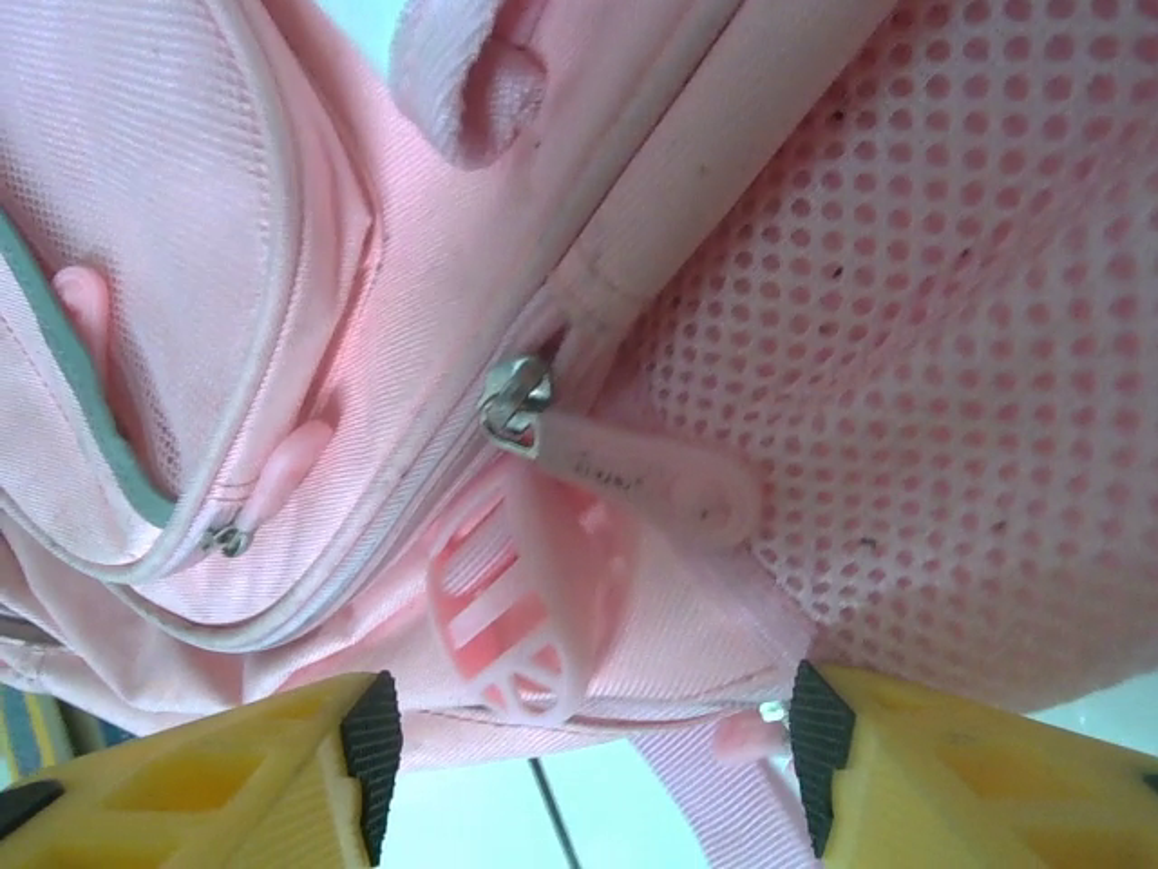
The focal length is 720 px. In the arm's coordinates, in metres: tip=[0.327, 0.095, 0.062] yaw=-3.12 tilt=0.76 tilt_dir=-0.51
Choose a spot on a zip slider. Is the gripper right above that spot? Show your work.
Zip slider: at (697, 493)
Where the gripper would land: (643, 676)
Gap right in the image ≈ 0.012 m
Gap up in the image ≈ 0.029 m
Image right, in the arm's axes = (cos(yaw), sin(yaw)) = (cos(-3.12), sin(-3.12)) = (-1.000, -0.022)
Image up, in the arm's axes = (-sin(yaw), cos(yaw)) = (0.022, -1.000)
Move = gap right × image right + gap up × image up = 0.012 × (-1.000, -0.022) + 0.029 × (0.022, -1.000) = (-0.011, -0.029) m
Goal = tip + move = (0.327, 0.095) + (-0.011, -0.029) = (0.316, 0.066) m
Length of the move = √((-0.011)² + (-0.029)²) = 0.031 m
Lined up (within 0.02 m)? 0.031 ≥ 0.02, so no
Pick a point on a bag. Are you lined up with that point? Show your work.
Bag: at (447, 381)
Where the gripper would land: (643, 676)
Gap right in the image ≈ -0.029 m
Gap up in the image ≈ 0.043 m
Image right, in the arm's axes = (cos(yaw), sin(yaw)) = (cos(-3.12), sin(-3.12)) = (-1.000, -0.022)
Image up, in the arm's axes = (-sin(yaw), cos(yaw)) = (0.022, -1.000)
Move = gap right × image right + gap up × image up = -0.029 × (-1.000, -0.022) + 0.043 × (0.022, -1.000) = (0.030, -0.042) m
Goal = tip + move = (0.327, 0.095) + (0.030, -0.042) = (0.357, 0.053) m
Length of the move = √(0.030² + (-0.042)²) = 0.052 m
Lined up (within 0.02 m)? 0.052 ≥ 0.02, so no
